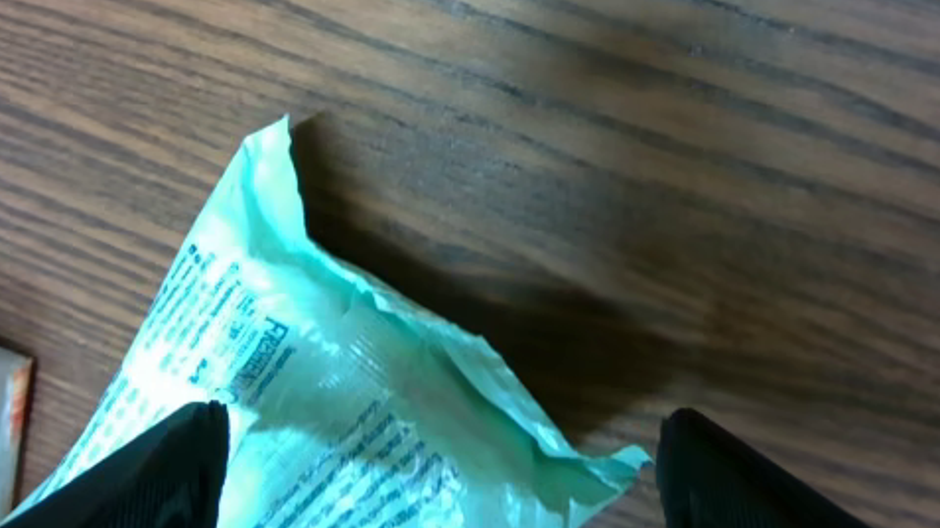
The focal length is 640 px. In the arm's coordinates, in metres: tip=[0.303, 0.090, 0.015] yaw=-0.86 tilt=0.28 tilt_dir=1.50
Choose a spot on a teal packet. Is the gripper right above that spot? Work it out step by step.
Teal packet: at (404, 462)
Spot straight below the gripper: (444, 439)
Error right in the picture ≈ -0.006 m
Error up in the picture ≈ -0.004 m
Picture right, in the arm's axes = (cos(yaw), sin(yaw)) = (cos(-0.86), sin(-0.86)) = (0.652, -0.758)
Picture up, in the arm's axes = (-sin(yaw), cos(yaw)) = (0.758, 0.652)
Move = error right * picture right + error up * picture up = -0.006 * (0.652, -0.758) + (-0.004) * (0.758, 0.652) = (-0.007, 0.002) m
Target = tip + move = (0.303, 0.090) + (-0.007, 0.002) = (0.296, 0.092) m
Length of the move = sqrt((-0.007)^2 + 0.002^2) = 0.007 m
Lined up (within 0.02 m)? 0.007 < 0.02, so yes
